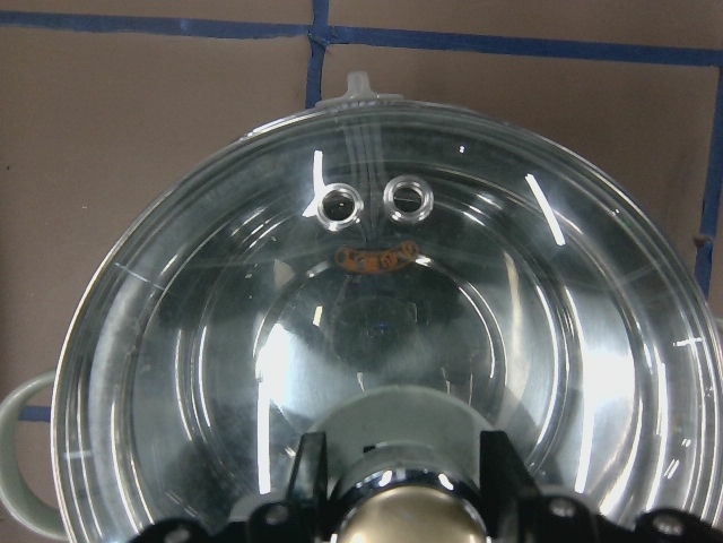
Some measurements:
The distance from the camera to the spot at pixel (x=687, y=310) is 18.2 cm.
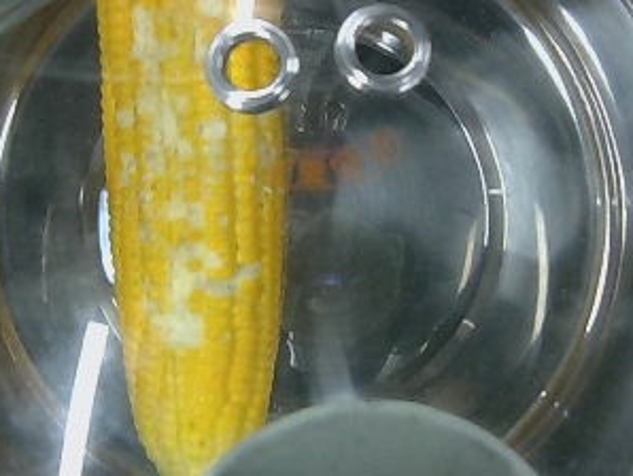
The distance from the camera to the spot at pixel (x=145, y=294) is 26.7 cm.
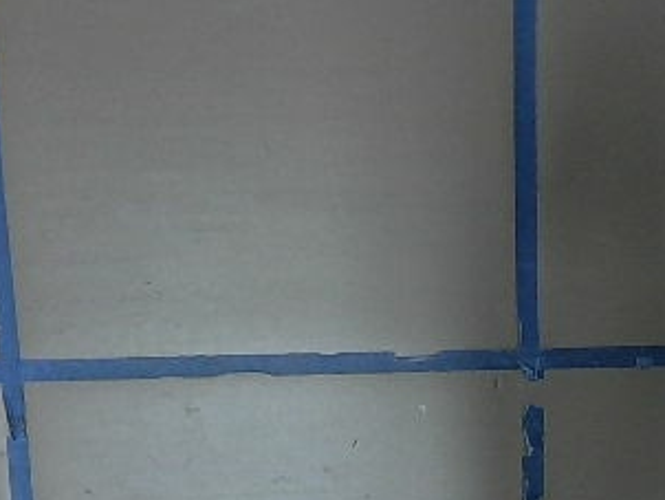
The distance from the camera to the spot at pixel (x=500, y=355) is 46.9 cm.
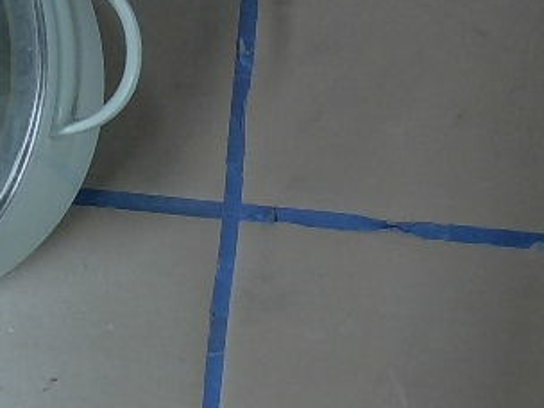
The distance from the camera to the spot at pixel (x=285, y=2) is 47.6 cm.
